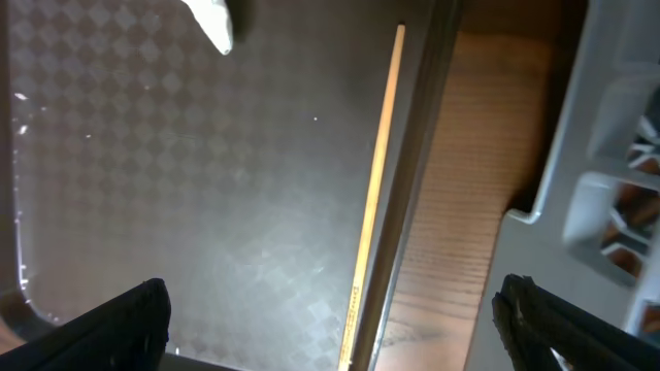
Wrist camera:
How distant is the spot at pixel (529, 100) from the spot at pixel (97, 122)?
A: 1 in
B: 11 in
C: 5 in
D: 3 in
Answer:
B
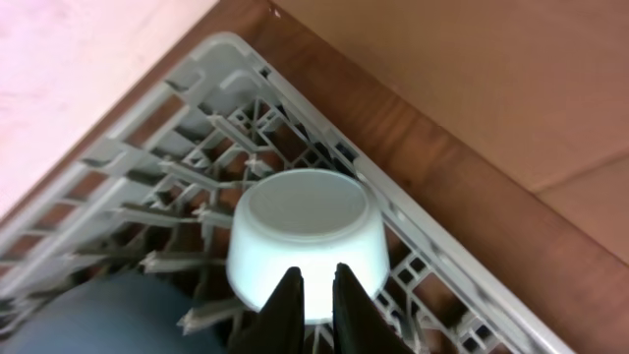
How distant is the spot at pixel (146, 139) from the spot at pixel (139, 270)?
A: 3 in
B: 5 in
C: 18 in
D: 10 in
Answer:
B
